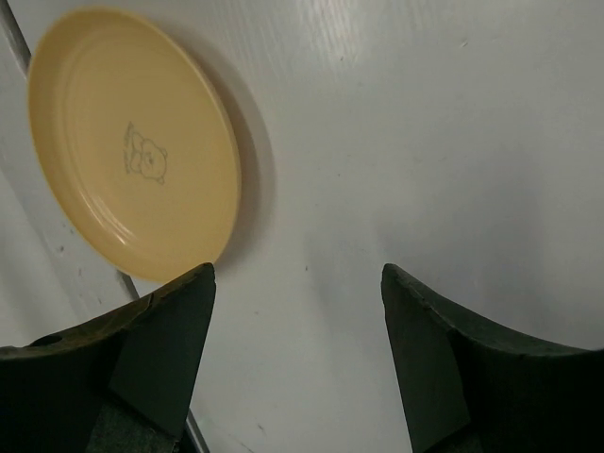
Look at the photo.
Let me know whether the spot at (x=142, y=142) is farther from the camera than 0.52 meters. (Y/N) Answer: N
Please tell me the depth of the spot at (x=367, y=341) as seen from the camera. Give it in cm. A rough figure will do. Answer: 27 centimeters or so.
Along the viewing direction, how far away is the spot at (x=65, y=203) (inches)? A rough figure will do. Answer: It's roughly 13 inches from the lens.
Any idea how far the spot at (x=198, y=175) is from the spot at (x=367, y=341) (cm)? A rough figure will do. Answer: Estimated: 17 centimeters.
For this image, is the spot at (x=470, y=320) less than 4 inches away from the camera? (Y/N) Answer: Y
